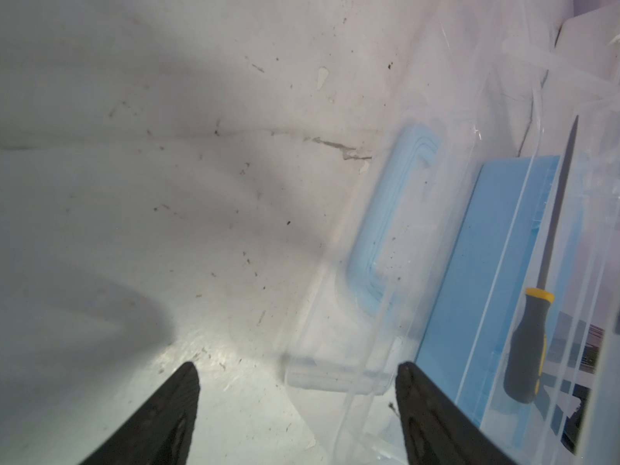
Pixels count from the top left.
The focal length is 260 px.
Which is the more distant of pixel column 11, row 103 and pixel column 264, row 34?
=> Pixel column 264, row 34
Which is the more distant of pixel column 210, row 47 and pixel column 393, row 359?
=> Pixel column 393, row 359
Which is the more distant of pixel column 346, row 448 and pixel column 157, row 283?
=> Pixel column 346, row 448
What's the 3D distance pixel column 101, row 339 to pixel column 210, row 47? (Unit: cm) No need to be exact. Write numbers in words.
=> Eleven centimetres
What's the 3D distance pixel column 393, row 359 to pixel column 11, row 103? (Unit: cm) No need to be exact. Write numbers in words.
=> Twenty-six centimetres
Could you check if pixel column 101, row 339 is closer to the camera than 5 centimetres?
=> No
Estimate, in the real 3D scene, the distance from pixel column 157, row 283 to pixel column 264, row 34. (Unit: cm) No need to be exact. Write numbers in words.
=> Eleven centimetres
